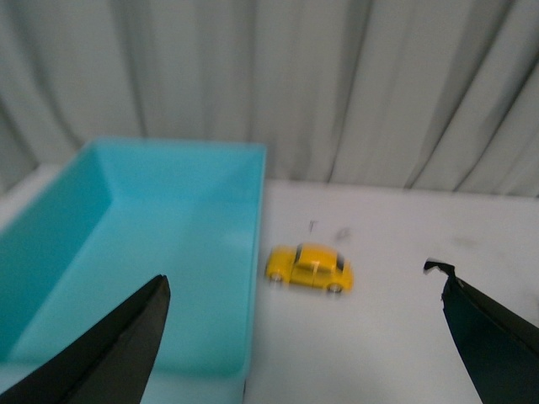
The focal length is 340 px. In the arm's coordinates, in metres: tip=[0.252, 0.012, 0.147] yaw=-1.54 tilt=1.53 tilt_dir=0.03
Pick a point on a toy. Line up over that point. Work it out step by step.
Toy: pixel (313, 265)
Going straight down, the gripper lands: below the image
Gap right in the image: about 0.052 m
Gap up in the image: about 0.213 m
Image right, in the arm's axes = (cos(yaw), sin(yaw)) = (cos(-1.54), sin(-1.54)) = (0.031, -1.000)
Image up, in the arm's axes = (-sin(yaw), cos(yaw)) = (1.000, 0.031)
Move = gap right * image right + gap up * image up = 0.052 * (0.031, -1.000) + 0.213 * (1.000, 0.031) = (0.215, -0.045) m
Target = tip + move = (0.252, 0.012) + (0.215, -0.045) = (0.467, -0.033) m
Length of the move = sqrt(0.215^2 + (-0.045)^2) = 0.220 m
Lined up already (within 0.02 m)? 0.220 >= 0.02, so no
